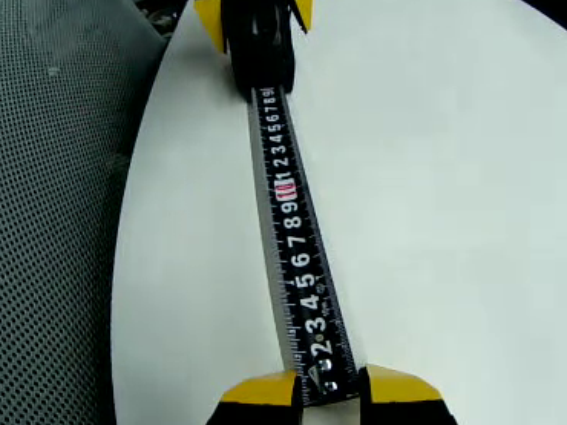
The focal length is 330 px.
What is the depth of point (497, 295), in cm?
14.2
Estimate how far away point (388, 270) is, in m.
0.152
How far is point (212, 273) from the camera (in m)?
0.154
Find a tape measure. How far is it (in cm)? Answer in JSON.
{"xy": [314, 341], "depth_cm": 12.6}
